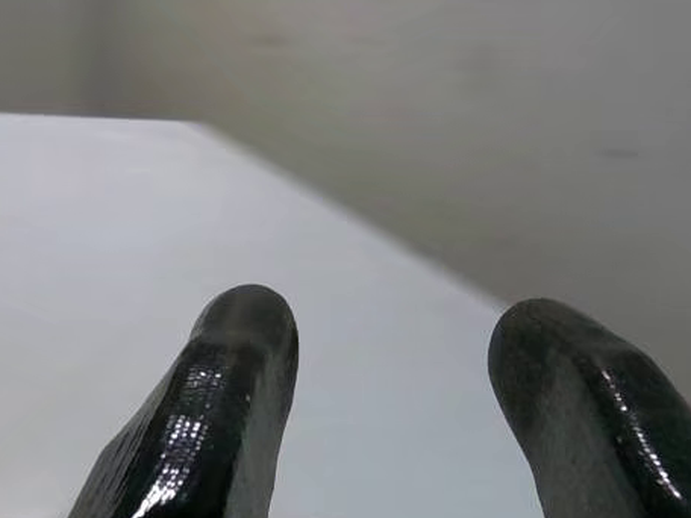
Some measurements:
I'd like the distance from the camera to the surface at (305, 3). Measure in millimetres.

Around 910 millimetres

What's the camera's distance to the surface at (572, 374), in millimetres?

Around 74 millimetres

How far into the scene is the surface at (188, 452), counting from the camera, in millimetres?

Around 61 millimetres

